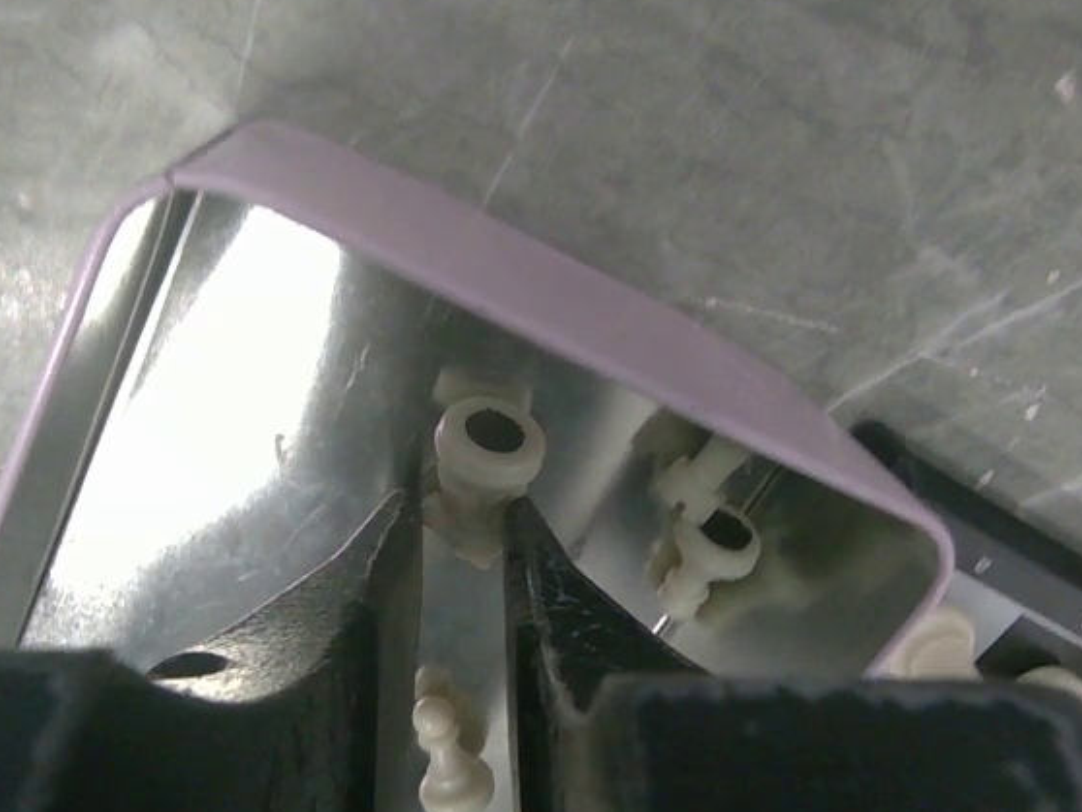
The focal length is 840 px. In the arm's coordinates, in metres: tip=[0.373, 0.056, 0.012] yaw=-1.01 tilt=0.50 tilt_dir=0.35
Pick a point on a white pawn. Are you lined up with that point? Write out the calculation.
White pawn: at (458, 783)
Where the gripper would land: (465, 505)
Error right in the picture ≈ -0.002 m
Error up in the picture ≈ -0.062 m
Picture right, in the arm's axes = (cos(yaw), sin(yaw)) = (cos(-1.01), sin(-1.01)) = (0.532, -0.847)
Picture up, in the arm's axes = (-sin(yaw), cos(yaw)) = (0.847, 0.532)
Move = error right × picture right + error up × picture up = -0.002 × (0.532, -0.847) + (-0.062) × (0.847, 0.532) = (-0.054, -0.031) m
Target = tip + move = (0.373, 0.056) + (-0.054, -0.031) = (0.319, 0.025) m
Distance to move = √((-0.054)² + (-0.031)²) = 0.062 m
Lined up (within 0.02 m)? 0.062 ≥ 0.02, so no
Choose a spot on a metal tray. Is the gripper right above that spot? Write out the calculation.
Metal tray: at (305, 297)
Where the gripper would land: (465, 505)
Error right in the picture ≈ -0.026 m
Error up in the picture ≈ 0.038 m
Picture right, in the arm's axes = (cos(yaw), sin(yaw)) = (cos(-1.01), sin(-1.01)) = (0.532, -0.847)
Picture up, in the arm's axes = (-sin(yaw), cos(yaw)) = (0.847, 0.532)
Move = error right × picture right + error up × picture up = -0.026 × (0.532, -0.847) + 0.038 × (0.847, 0.532) = (0.018, 0.042) m
Target = tip + move = (0.373, 0.056) + (0.018, 0.042) = (0.391, 0.098) m
Distance to move = √(0.018² + 0.042²) = 0.046 m
Lined up (within 0.02 m)? 0.046 ≥ 0.02, so no
